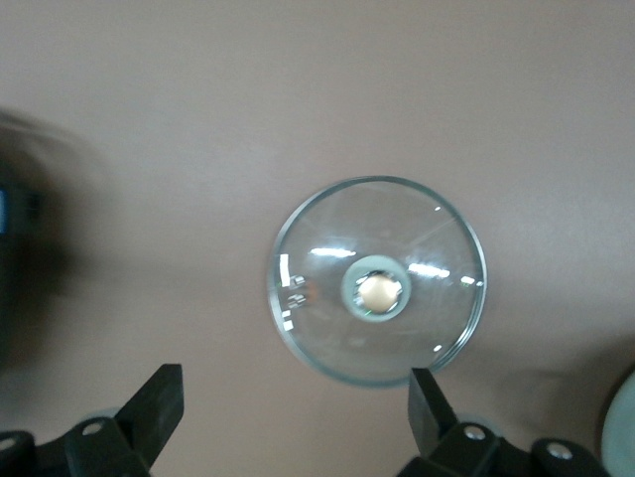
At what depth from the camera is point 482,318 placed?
42.7 cm

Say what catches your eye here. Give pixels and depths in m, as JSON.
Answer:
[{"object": "lid", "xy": [378, 279], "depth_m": 0.382}]

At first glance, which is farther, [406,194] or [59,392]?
[59,392]

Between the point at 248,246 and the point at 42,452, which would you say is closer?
the point at 42,452

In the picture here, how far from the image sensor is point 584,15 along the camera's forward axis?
0.403m

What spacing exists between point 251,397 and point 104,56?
16.93 inches

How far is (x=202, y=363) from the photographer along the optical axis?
0.451m

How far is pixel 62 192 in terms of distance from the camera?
0.450m

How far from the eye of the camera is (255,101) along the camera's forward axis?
1.410 ft

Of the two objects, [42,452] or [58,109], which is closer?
[42,452]

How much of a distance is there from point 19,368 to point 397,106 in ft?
1.791

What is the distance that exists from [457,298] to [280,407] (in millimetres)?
240

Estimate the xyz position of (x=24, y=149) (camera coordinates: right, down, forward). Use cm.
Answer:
(-34.9, -11.0, 44.9)

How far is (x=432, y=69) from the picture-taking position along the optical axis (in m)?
0.416

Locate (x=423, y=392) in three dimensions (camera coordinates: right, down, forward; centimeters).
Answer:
(3.5, 5.0, 13.0)

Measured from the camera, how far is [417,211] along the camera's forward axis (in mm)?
425

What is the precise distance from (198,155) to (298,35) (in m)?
0.173

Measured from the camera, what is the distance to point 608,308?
41.7 cm
